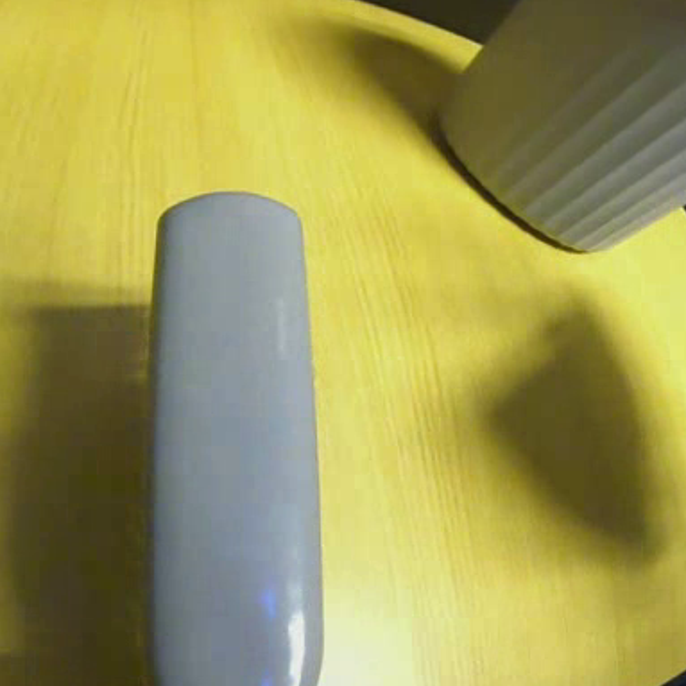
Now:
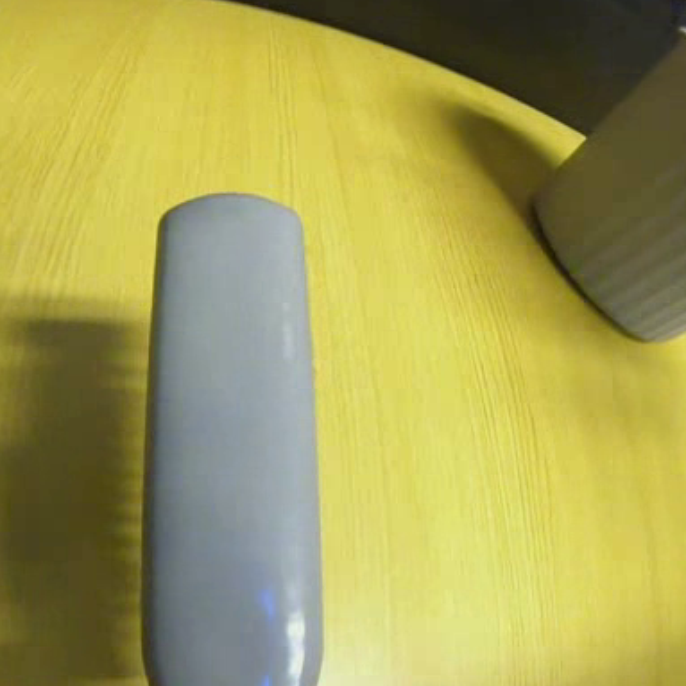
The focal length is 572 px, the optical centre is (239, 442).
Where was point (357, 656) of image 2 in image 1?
hidden
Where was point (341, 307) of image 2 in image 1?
hidden
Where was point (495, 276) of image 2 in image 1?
[394, 195]
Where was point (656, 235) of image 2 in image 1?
[577, 136]
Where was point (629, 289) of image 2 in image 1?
[555, 199]
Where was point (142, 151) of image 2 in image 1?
out of view
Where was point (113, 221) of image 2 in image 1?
out of view
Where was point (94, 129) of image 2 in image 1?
out of view
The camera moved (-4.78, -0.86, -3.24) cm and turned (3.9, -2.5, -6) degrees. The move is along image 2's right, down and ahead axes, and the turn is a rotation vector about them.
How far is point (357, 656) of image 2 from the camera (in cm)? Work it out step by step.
In image 1: hidden, so can't triangulate
Estimated depth: about 21.0 cm
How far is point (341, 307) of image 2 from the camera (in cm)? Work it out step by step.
In image 1: hidden, so can't triangulate
Estimated depth: about 27.7 cm
